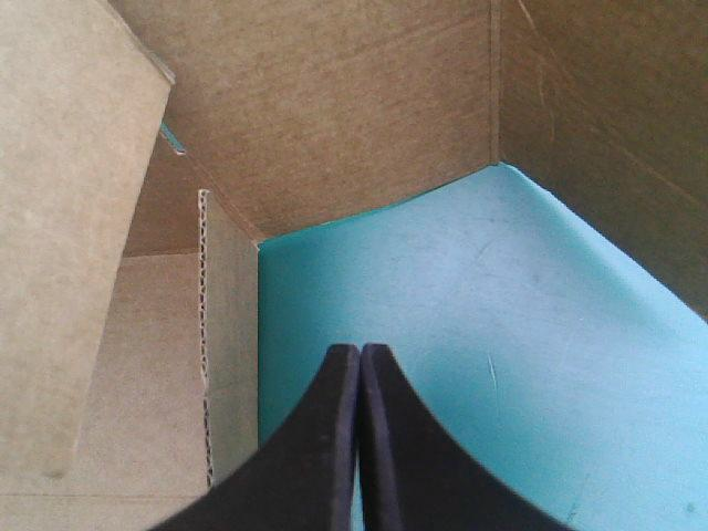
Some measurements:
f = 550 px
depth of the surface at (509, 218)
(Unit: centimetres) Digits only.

21.3

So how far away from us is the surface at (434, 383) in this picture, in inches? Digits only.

8.1

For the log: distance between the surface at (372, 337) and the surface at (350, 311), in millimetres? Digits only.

14

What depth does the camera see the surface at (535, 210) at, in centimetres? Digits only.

21.1

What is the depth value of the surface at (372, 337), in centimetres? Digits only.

21.5

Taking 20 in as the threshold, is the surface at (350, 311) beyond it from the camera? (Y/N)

N

